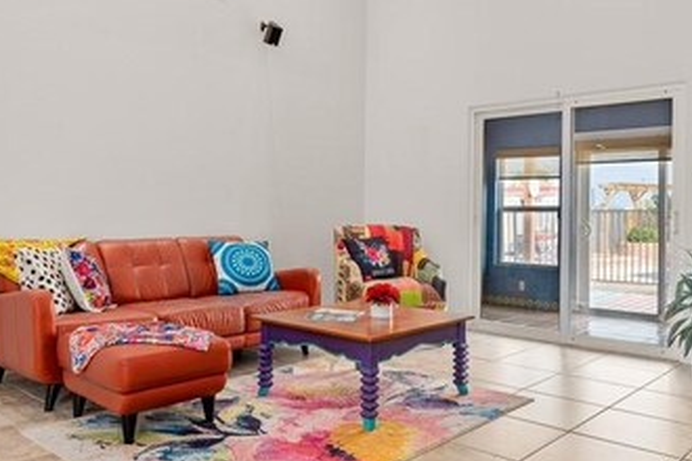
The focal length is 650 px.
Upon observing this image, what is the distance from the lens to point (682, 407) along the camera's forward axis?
145 inches

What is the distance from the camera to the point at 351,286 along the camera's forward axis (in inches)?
219

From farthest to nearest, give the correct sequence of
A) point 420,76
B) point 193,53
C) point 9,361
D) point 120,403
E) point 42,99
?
point 420,76 > point 193,53 > point 42,99 > point 9,361 > point 120,403

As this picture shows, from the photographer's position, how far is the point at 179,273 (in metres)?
4.97

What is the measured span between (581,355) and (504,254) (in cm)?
143

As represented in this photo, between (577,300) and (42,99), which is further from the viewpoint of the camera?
(577,300)

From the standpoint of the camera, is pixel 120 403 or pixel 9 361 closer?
pixel 120 403

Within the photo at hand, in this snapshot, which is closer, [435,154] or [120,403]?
[120,403]

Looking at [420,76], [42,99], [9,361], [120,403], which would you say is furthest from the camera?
[420,76]

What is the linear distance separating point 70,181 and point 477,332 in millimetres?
3653

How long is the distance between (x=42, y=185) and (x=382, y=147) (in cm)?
338

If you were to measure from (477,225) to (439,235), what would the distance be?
40 centimetres

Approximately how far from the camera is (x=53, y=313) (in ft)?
12.1

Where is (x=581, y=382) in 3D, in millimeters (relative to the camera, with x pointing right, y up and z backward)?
(1547, -988, -4227)

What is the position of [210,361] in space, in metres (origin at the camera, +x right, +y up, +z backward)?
(-0.67, -0.65, -3.32)

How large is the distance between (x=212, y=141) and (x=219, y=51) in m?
0.78

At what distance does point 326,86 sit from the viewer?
21.4ft

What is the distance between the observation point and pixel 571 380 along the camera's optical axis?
428cm

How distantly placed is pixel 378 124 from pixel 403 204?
0.91 m

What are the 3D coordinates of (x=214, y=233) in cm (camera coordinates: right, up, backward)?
(-112, -2, -567)

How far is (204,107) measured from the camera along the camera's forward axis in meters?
5.57

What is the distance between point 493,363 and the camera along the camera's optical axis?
4.76m

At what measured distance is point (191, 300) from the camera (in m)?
4.80
